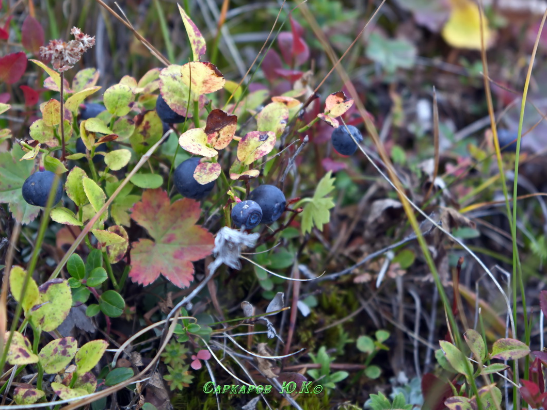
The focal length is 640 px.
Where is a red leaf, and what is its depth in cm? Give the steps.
Position in the image: (168, 240)
Opposite edges: (166, 193), (167, 278)
Size in pixels = sqrt((167 - 166)**2 + (278 - 193)**2) = 85 px
True size ~ 2.0 cm
Distance from the camera = focal length * true size / size in pixels = 640 * 2.0 / 85 = 15.1 cm
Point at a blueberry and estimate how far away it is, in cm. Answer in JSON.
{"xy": [190, 181], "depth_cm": 14.3}
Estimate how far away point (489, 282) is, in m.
0.200
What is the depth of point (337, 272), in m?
0.188
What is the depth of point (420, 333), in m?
0.187
